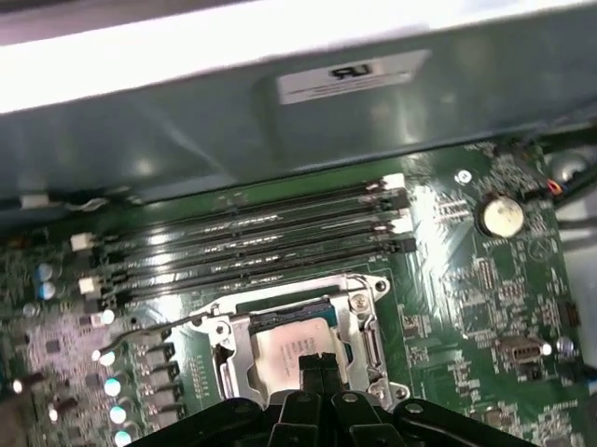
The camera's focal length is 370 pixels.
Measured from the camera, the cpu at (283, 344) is 18 cm away.
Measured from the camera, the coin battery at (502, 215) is 18 cm away.
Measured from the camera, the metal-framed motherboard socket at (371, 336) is 18 cm away.
